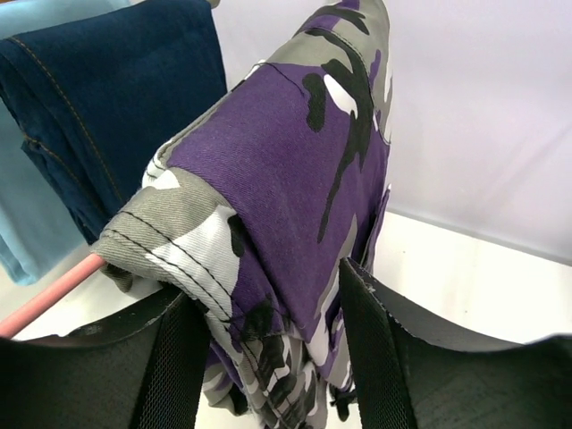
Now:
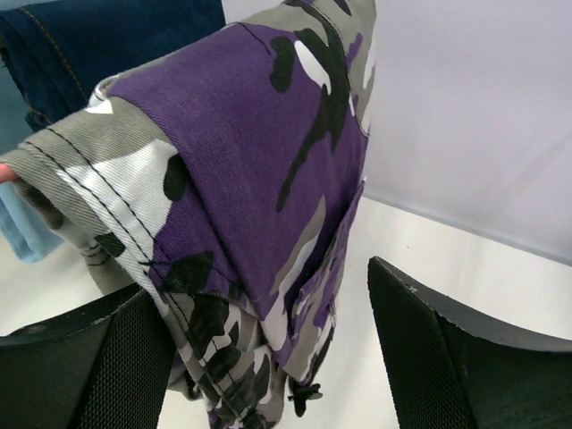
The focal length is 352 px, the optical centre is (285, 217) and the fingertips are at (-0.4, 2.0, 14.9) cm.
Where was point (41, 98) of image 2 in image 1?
[36, 126]
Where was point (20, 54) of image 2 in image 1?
[12, 83]
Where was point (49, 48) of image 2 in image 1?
[41, 76]
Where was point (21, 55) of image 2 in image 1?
[13, 84]
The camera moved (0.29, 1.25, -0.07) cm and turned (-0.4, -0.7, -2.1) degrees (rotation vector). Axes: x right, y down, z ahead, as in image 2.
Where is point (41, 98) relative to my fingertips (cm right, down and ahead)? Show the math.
Same point in image 1: (36, 126)
Lens distortion: small
Without the rotation = (36, 126) rotated by (0.4, 0.7, 2.1) degrees = (45, 115)
Parallax in y = 115 - 98 = 17 px
Pixels from centre = 115 - 217 = -102 px
Depth = (focal length * move down - pixels from centre * move ahead) / parallax = (352 * 1.25 - (-102) * (-0.07)) / 17 = (440 - 7.14) / 17 = 432.86 / 17 = 25.5 cm
Right of the camera ≈ -18.0 cm
Down from the camera ≈ -8.8 cm
From the fingertips = (right, down, depth) - fingertips = (-18.0, -8.8, 25.5) - (-0.4, 2.0, 14.9) = (-17.6, -10.8, 10.6) cm
Between the fingers? no
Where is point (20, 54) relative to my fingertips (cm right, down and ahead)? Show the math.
Same point in image 1: (12, 83)
Lens distortion: small
Without the rotation = (12, 83) rotated by (0.4, 0.7, 2.1) degrees = (23, 72)
Parallax in y = 72 - 54 = 18 px
Pixels from centre = 72 - 217 = -145 px
Depth = (focal length * move down - pixels from centre * move ahead) / parallax = (352 * 1.25 - (-145) * (-0.07)) / 18 = (440 - 10.15) / 18 = 429.85 / 18 = 23.9 cm
Right of the camera ≈ -18.3 cm
Down from the camera ≈ -11.3 cm
From the fingertips = (right, down, depth) - fingertips = (-18.3, -11.3, 23.9) - (-0.4, 2.0, 14.9) = (-17.9, -13.3, 9.0) cm
Between the fingers? no
